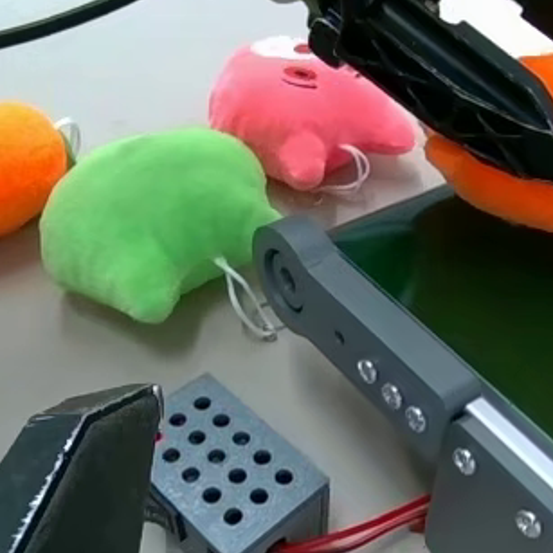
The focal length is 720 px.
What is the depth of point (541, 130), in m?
0.17
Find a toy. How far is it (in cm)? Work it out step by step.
Location: (308, 116)
Edge pixels: (234, 54), (367, 170)
Size in pixels = sqrt((367 - 234)**2 + (170 - 54)**2) = 176 px
Actual size ~ 8.7 cm
Depth = focal length * actual size / size in pixels = 720 * 8.7 / 176 = 35.6 cm
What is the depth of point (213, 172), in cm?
28.2
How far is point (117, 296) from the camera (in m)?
0.26
